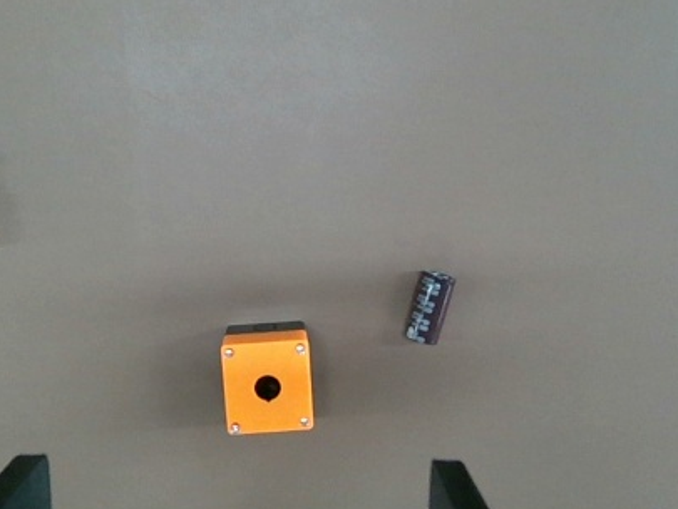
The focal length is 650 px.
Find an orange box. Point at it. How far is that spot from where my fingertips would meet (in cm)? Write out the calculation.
Where the fingertips would meet: pixel (246, 476), depth ≈ 16.4 cm
Orange box: pixel (263, 355), depth ≈ 53.3 cm
Ahead = object depth - fingertip depth = 53.3 - 16.4 = 36.9 cm
Right of the fingertips ≈ -1.0 cm
Down from the fingertips ≈ 3.5 cm
Total distance = √(ahead² + right² + down²) = √(36.9² + (-1.0)² + 3.5²) = 37.1 cm
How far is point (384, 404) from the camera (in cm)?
60.8
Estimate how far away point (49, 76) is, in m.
0.556
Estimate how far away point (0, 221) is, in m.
0.574
